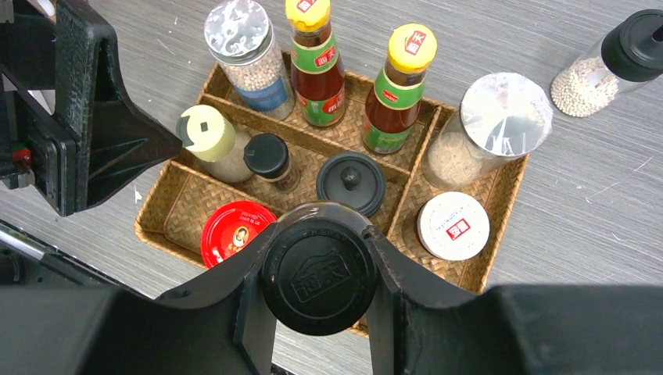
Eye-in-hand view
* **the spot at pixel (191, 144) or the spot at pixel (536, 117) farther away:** The spot at pixel (191, 144).
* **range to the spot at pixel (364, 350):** 38 centimeters.
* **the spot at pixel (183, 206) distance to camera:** 41 centimeters.
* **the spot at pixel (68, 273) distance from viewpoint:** 40 centimeters.
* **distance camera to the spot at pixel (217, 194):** 41 centimeters.
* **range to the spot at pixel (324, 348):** 38 centimeters.
